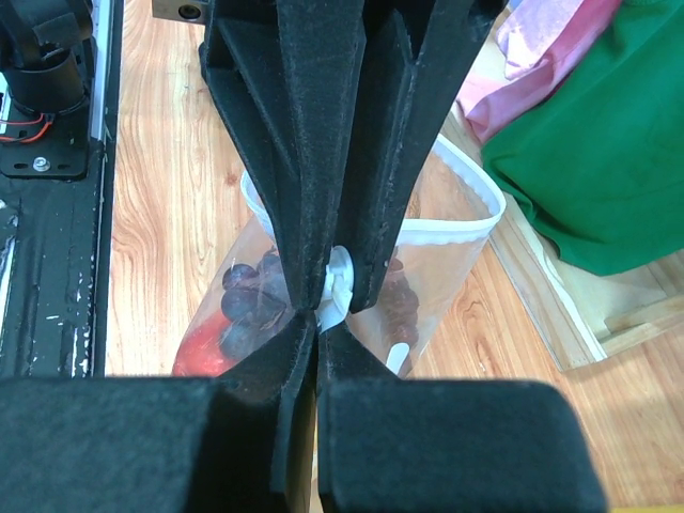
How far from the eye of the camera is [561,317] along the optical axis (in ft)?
1.429

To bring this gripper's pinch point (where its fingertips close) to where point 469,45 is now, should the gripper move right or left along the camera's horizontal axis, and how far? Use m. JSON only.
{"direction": "right", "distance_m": 0.035}

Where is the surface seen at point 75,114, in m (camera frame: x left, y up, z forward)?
(0.272, 0.143, 0.425)

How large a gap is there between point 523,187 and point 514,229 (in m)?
0.049

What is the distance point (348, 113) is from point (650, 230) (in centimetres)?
51.4

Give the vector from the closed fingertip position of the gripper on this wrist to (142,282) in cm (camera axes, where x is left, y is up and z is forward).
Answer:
(17.3, -0.7, 22.9)

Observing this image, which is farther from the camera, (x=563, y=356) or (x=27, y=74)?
(x=563, y=356)

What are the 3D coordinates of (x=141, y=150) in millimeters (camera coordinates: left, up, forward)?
(209, 110, 438)

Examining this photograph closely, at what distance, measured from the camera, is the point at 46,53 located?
1.140 ft

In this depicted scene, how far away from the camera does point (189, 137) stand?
462 millimetres

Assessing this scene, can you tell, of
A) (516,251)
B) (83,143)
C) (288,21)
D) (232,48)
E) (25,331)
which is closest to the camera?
(288,21)

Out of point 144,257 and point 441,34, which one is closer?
point 441,34

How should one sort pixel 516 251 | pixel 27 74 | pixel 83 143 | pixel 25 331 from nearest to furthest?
pixel 25 331 → pixel 27 74 → pixel 83 143 → pixel 516 251

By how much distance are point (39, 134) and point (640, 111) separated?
0.551m

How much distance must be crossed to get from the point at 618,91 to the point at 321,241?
1.137ft

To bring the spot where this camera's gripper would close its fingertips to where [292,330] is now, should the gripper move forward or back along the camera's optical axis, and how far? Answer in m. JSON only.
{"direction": "back", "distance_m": 0.040}

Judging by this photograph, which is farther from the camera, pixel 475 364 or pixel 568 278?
pixel 568 278

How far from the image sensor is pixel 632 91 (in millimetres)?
331

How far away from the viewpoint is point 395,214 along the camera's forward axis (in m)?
0.108

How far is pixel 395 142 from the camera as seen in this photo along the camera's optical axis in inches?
3.86

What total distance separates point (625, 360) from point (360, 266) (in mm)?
512

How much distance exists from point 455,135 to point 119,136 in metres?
0.391

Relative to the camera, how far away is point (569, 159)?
0.413 meters

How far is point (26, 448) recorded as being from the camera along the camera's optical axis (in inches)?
1.19

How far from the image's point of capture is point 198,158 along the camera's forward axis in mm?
452

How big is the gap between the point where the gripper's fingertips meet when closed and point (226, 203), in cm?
31.7

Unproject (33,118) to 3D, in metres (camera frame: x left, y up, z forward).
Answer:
(0.302, 0.134, 0.406)
